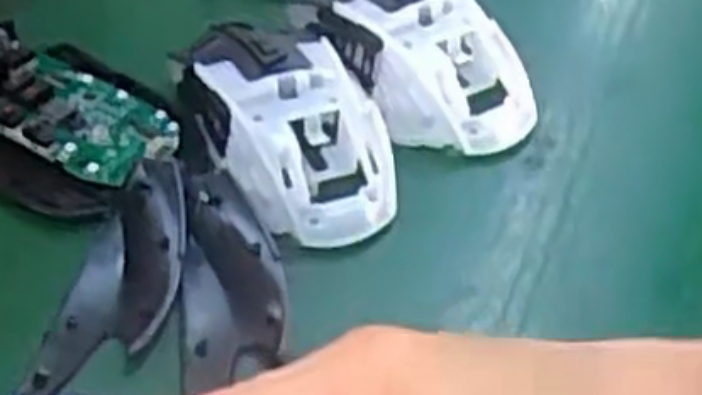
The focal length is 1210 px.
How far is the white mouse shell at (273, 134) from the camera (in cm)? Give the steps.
Edge pixels: (215, 25), (372, 237)
Actual span ≈ 9.6 cm
Span in the image = sqrt((372 - 215)^2 + (237 - 25)^2) = 264 px
Distance = focal length * actual span / span in the image = 1210 * 9.6 / 264 = 44.0 cm
